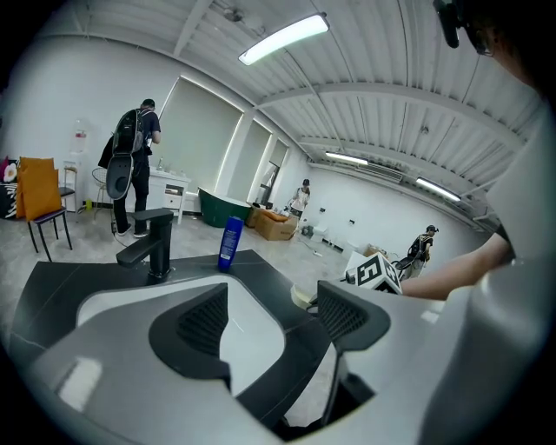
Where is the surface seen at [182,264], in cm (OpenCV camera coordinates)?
(-29.3, 14.1, 35.5)

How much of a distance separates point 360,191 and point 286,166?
2.67m

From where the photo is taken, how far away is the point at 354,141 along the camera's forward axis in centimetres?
265.1

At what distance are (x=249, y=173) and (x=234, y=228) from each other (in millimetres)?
3306

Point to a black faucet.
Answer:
(150,246)

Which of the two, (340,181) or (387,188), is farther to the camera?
(340,181)

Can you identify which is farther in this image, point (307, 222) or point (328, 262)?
point (307, 222)

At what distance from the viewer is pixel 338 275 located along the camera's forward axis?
2.42m

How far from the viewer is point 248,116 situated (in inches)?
100.96

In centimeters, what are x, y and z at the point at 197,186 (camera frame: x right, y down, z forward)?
(-168.6, -73.9, 256.4)

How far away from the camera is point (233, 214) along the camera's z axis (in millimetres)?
2645

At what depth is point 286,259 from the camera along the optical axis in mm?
2338

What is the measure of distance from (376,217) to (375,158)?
6.042 feet

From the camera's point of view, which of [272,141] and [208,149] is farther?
[272,141]

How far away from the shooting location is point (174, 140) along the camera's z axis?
1.83 metres

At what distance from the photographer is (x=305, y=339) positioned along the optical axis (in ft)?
0.88

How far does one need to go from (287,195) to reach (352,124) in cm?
301.0

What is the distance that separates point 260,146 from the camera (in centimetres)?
325.5
